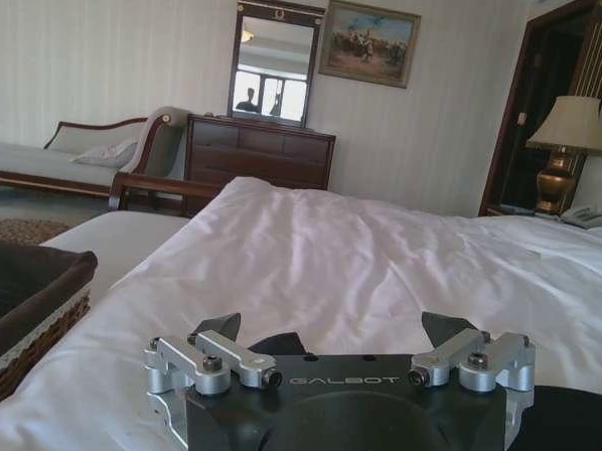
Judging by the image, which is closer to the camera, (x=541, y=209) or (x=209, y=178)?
(x=541, y=209)

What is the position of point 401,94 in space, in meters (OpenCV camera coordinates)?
(0.897, -1.176, 3.542)

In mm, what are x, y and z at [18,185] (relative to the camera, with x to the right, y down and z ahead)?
(-2026, -286, 2885)

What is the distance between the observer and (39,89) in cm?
338.7

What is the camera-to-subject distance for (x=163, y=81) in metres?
3.430

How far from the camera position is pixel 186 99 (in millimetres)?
3473

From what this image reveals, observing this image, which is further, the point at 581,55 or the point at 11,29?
the point at 11,29

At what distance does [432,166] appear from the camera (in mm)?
3690

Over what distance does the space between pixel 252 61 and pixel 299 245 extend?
292.0cm

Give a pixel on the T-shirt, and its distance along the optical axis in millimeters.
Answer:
(576, 426), 404 millimeters

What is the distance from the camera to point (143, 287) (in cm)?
52.2

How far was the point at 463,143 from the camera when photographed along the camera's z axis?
3.643 metres

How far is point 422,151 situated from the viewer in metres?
3.659

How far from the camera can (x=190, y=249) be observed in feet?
2.331

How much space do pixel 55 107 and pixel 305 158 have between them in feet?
7.195

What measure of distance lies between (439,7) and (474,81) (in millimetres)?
698

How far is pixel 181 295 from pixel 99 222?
3.654 ft

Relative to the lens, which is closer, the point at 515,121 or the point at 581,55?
the point at 581,55
